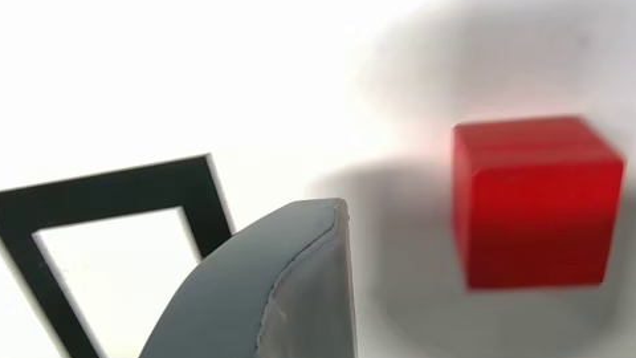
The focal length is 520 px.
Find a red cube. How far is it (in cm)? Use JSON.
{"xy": [537, 183], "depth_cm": 13.8}
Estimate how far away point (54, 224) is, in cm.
20.0
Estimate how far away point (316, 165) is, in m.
0.181
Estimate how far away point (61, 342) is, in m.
0.231
